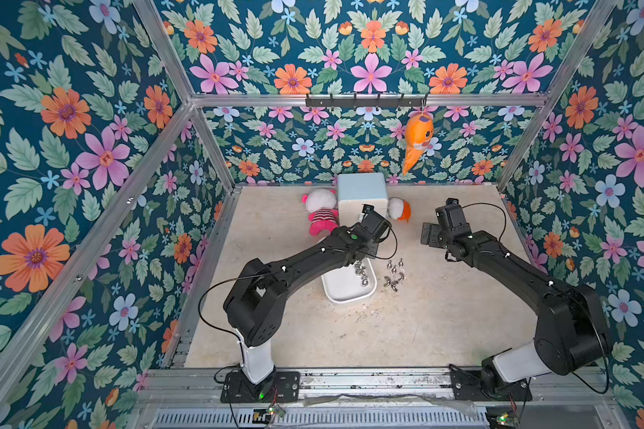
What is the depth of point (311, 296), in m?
0.921
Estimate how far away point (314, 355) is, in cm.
81.1
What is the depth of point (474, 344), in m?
0.822
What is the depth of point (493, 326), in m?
0.860
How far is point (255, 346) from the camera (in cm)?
48.0
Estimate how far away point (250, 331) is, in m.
0.471
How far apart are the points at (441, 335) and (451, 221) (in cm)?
37.4
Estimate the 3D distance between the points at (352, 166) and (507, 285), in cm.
78.8
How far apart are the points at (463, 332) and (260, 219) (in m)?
0.812
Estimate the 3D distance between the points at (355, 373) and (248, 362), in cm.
32.9
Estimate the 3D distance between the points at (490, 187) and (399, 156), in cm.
43.3
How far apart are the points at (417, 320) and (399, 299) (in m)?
0.084
